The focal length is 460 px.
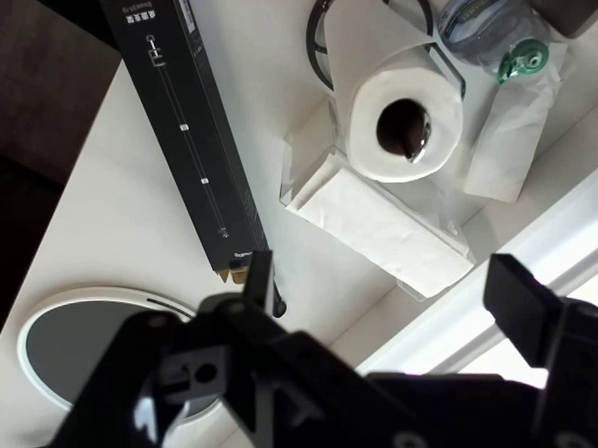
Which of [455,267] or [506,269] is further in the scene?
[455,267]

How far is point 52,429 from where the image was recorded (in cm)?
114.5

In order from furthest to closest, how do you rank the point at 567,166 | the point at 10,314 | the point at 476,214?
1. the point at 10,314
2. the point at 476,214
3. the point at 567,166

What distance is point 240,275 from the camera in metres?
0.841

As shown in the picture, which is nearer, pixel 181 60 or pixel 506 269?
pixel 506 269

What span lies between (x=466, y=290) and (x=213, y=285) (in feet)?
1.478

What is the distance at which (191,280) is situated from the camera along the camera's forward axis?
860 millimetres

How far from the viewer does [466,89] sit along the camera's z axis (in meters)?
0.641

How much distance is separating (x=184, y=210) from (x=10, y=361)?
1.936ft

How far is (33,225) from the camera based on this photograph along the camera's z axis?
144.6cm

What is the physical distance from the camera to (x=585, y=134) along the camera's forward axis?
25.71 inches

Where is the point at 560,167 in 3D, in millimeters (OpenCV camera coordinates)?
(376, -82, 661)

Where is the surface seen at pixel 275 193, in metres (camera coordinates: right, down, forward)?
(-0.039, -0.050, 0.753)

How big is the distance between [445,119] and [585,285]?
47.9cm

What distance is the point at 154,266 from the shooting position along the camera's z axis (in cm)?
83.9

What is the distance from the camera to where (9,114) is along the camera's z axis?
1.533m

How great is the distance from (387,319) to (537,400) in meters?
0.781

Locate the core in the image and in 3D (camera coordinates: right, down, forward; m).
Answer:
(398, 127), at (0.076, -0.074, 0.350)
